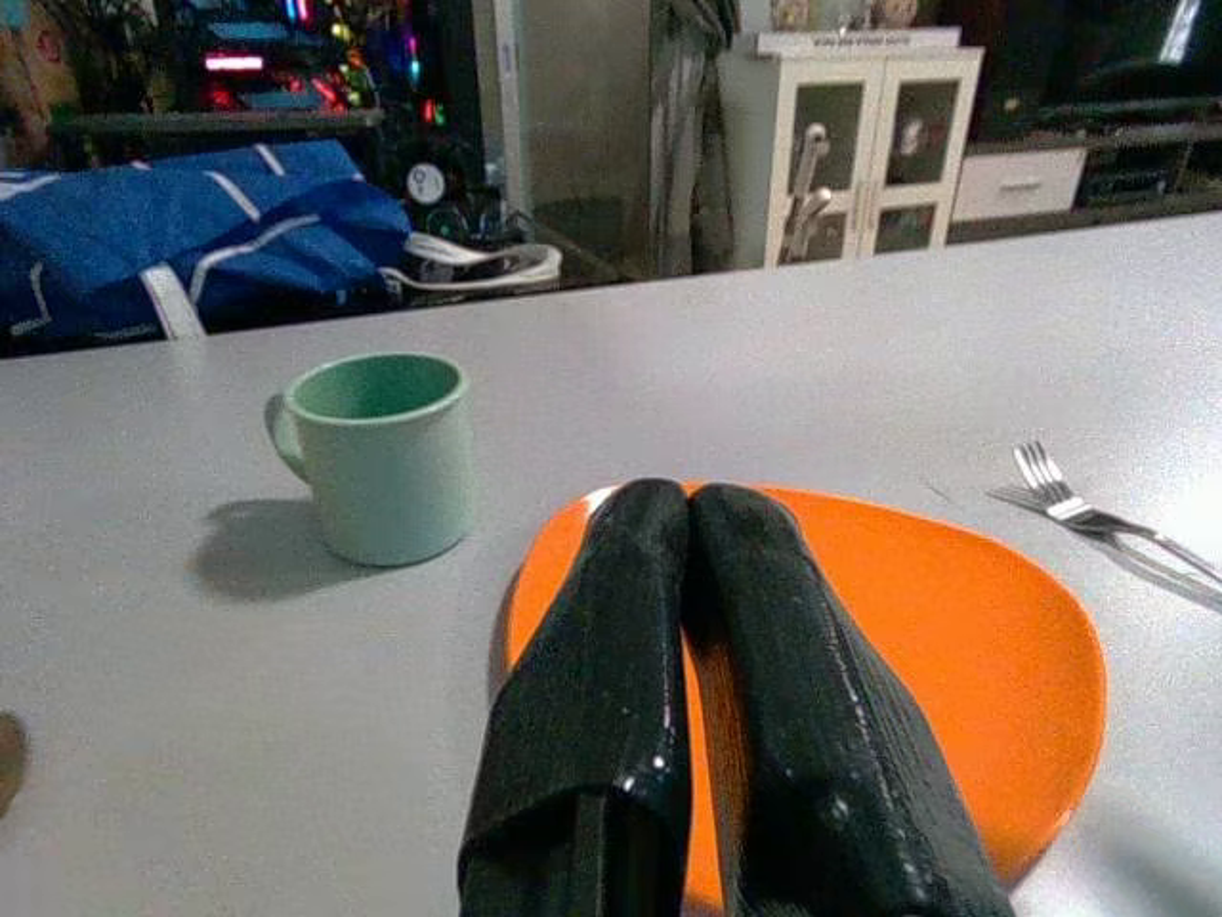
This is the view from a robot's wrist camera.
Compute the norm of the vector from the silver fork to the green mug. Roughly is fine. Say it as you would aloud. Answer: thirty-six centimetres
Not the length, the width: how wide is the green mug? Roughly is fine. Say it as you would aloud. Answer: eight centimetres
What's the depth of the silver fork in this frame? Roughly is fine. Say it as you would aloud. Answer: forty centimetres
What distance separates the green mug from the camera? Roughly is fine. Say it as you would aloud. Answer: thirty-five centimetres
